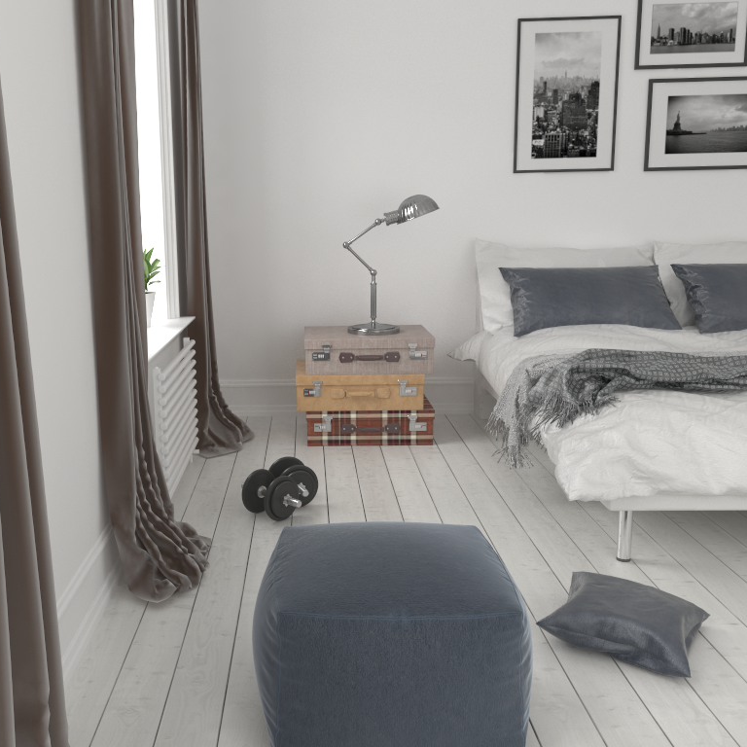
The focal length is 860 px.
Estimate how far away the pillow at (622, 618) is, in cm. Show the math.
Edges: (537, 621), (690, 672)
Actual size ~ 44.0 cm
Size in pixels = sqrt((690 - 537)**2 + (672 - 621)**2) = 161 px
Depth = focal length * actual size / size in pixels = 860 * 44.0 / 161 = 235.0 cm
